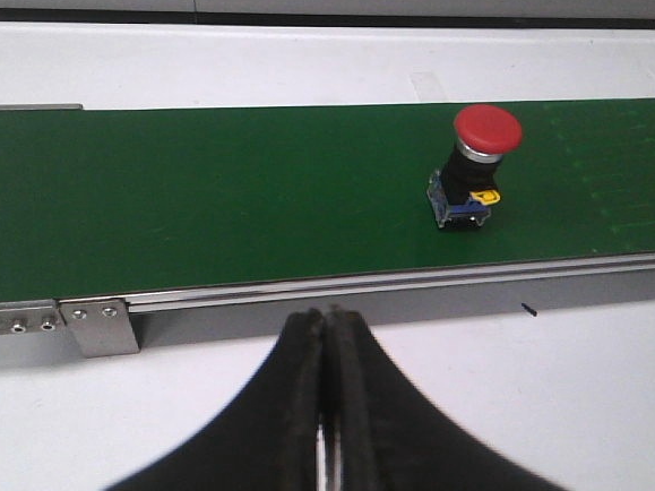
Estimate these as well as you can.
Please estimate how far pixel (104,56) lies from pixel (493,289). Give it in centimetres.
41.0 cm
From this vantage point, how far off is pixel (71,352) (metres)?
0.357 m
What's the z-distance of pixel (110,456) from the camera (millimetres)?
326 mm
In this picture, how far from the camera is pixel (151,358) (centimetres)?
36.2 cm
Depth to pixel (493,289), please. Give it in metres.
0.424 m
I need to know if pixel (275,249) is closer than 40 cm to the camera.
yes
